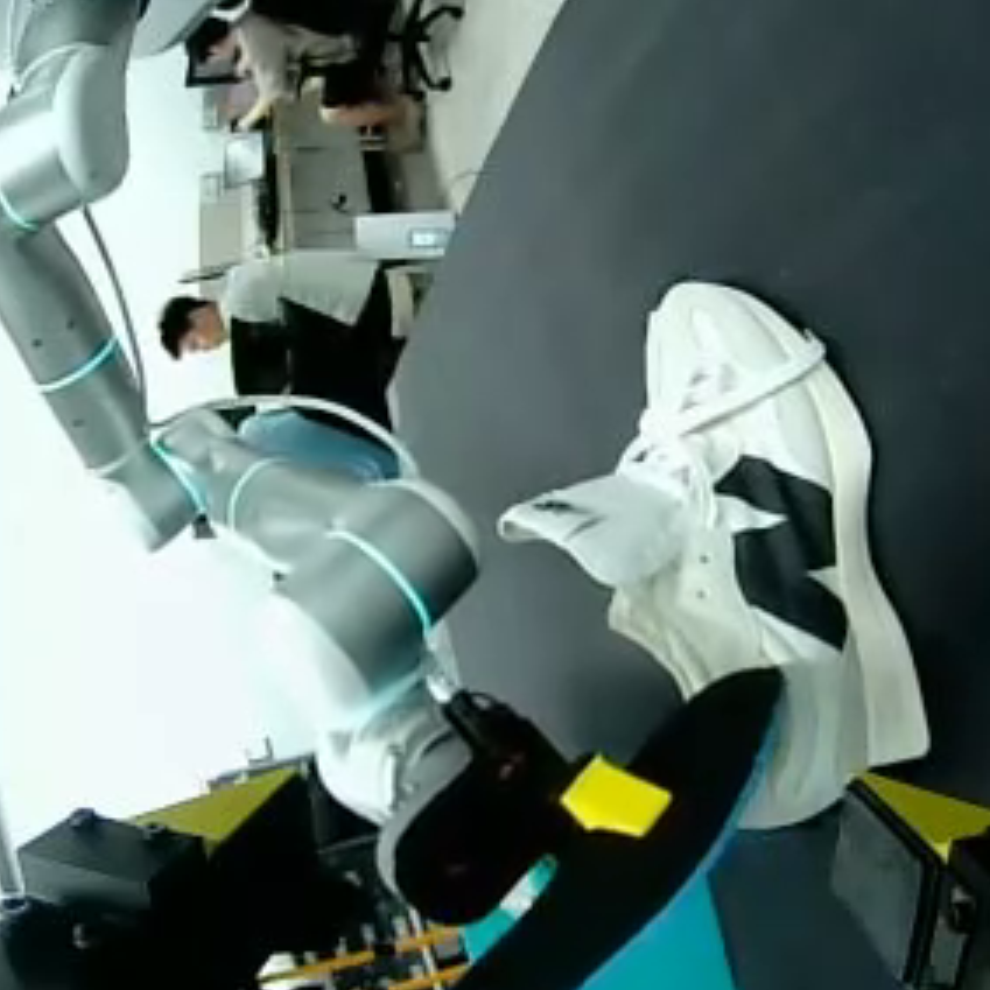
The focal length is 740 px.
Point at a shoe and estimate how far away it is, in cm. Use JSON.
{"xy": [729, 543], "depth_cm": 32.9}
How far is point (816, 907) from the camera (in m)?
0.417
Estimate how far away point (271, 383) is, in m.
1.852
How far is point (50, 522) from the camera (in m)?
2.773
